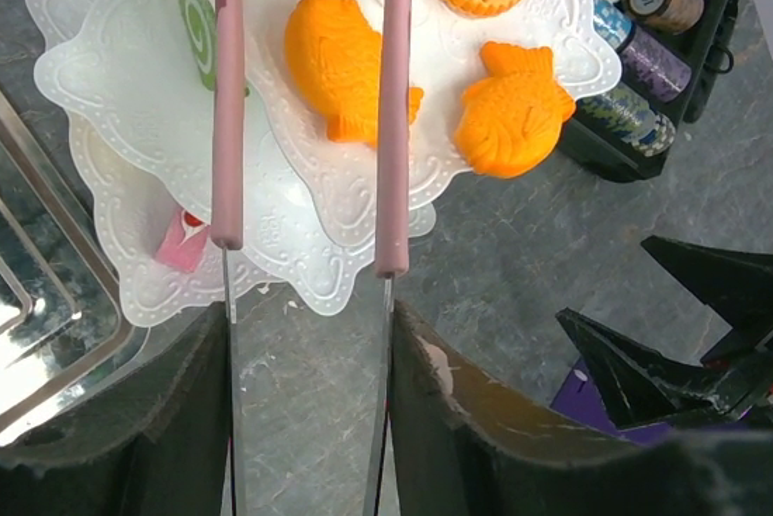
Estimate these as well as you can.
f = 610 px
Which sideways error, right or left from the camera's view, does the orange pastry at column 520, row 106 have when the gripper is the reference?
Right
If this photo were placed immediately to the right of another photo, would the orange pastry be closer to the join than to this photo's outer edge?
No
